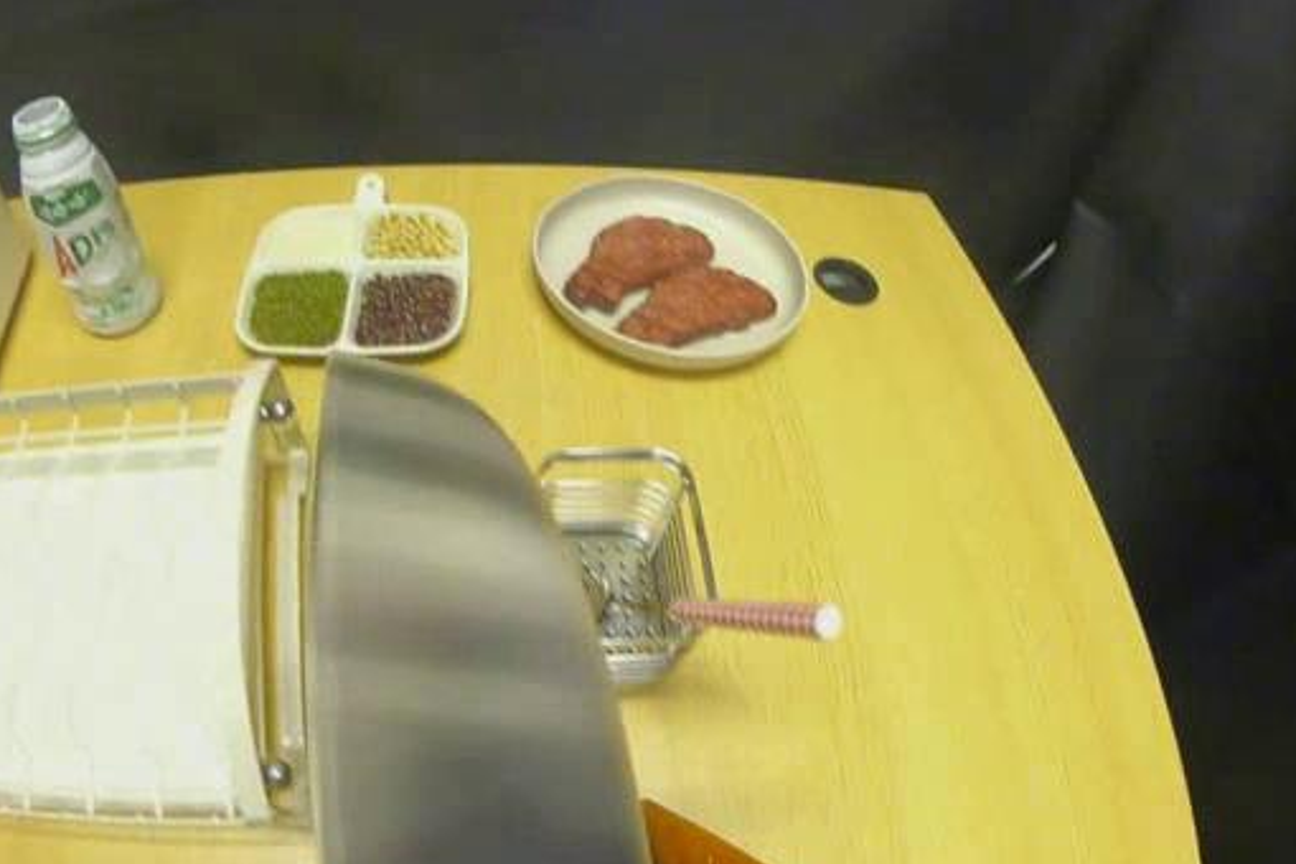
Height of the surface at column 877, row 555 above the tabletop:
0.0 cm
